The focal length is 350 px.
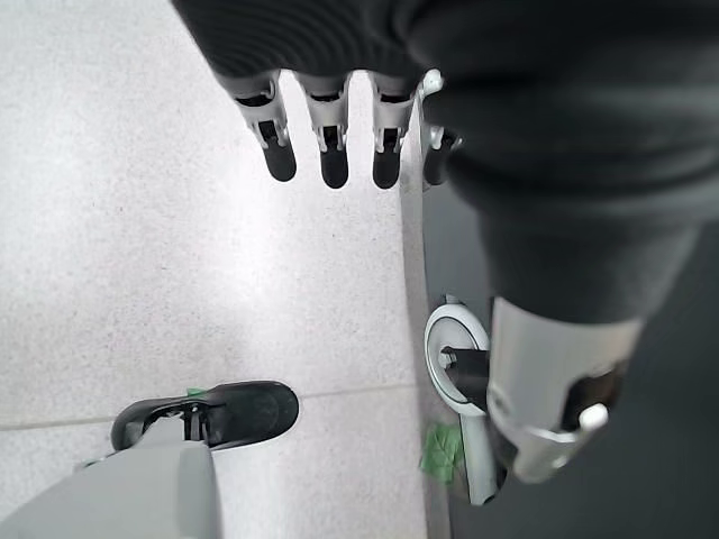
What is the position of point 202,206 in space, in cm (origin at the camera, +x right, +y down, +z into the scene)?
(-23.8, -12.3, 51.0)

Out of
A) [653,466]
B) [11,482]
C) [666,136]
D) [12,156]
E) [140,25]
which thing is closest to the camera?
[666,136]

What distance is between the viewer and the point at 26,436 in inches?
15.42

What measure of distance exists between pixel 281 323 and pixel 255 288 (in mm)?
64

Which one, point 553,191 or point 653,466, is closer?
point 553,191

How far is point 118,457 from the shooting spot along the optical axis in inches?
9.05

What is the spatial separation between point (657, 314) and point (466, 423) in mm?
352

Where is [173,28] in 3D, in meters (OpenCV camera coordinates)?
(-0.305, -0.416, 0.553)

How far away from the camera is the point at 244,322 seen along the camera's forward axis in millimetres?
488

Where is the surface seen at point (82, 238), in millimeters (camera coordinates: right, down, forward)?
(-367, -67, 454)

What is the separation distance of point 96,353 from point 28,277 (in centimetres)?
12.3

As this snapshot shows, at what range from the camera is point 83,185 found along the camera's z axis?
467 millimetres

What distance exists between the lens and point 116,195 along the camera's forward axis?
1.567ft

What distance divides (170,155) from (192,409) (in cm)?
36.2

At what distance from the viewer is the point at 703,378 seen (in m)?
0.208

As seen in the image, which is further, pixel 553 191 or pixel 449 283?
pixel 449 283

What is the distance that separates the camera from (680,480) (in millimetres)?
217

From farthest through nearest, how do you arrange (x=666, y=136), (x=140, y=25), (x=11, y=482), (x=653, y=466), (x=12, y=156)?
(x=140, y=25) → (x=12, y=156) → (x=11, y=482) → (x=653, y=466) → (x=666, y=136)

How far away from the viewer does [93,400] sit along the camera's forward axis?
419 mm

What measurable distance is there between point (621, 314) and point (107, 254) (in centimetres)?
55.3

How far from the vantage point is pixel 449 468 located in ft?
1.735

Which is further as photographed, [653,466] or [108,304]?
[108,304]

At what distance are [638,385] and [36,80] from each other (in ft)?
2.523
